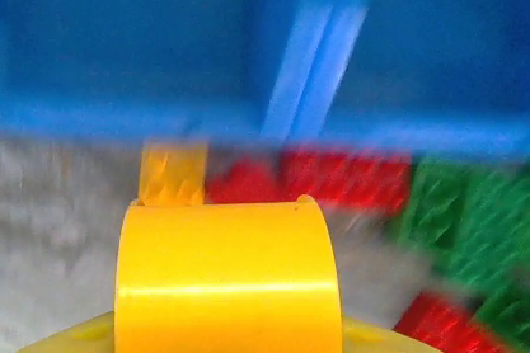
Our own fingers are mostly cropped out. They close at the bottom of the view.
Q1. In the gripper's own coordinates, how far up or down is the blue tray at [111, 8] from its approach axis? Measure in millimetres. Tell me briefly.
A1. You'd move 31 mm up.

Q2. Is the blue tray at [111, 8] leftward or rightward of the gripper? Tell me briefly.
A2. For the blue tray at [111, 8], it's left.

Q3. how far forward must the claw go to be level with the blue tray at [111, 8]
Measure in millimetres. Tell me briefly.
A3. Roughly 205 mm ahead of the tips.

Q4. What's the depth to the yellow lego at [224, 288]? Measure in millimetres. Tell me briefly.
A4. 68 mm.

